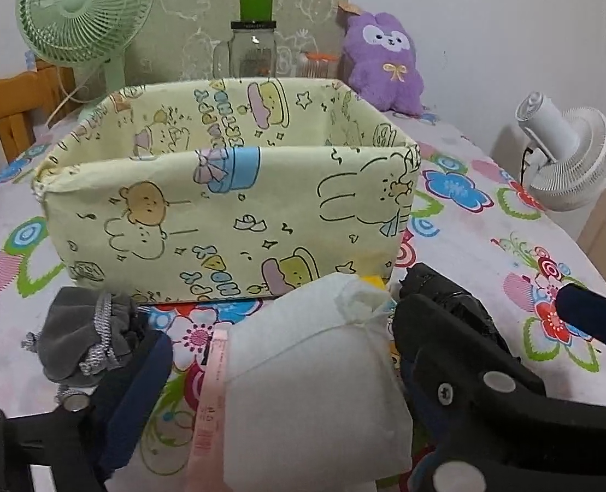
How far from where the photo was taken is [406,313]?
0.299 ft

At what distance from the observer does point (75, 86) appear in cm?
52.4

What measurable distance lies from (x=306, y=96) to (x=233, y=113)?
0.064 meters

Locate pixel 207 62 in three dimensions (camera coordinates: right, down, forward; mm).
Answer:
(-182, -360, 569)

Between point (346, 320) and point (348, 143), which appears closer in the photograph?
point (346, 320)

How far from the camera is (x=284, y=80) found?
0.256 metres

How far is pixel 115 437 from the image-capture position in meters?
0.060

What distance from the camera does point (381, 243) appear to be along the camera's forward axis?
18.6 cm

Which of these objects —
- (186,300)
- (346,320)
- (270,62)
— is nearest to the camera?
(346,320)

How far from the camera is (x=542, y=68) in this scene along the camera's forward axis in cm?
63.2

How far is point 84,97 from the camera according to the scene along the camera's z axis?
54.0cm

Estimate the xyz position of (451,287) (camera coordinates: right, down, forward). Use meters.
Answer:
(0.079, 0.022, 0.167)

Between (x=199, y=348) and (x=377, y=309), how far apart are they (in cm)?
10.0

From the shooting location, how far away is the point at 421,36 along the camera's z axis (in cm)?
58.1

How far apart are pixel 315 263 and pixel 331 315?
59 mm

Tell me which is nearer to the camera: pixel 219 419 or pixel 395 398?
pixel 395 398

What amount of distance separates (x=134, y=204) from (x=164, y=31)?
1.879ft

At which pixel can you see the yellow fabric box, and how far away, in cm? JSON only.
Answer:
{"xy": [227, 202], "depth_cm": 15.0}
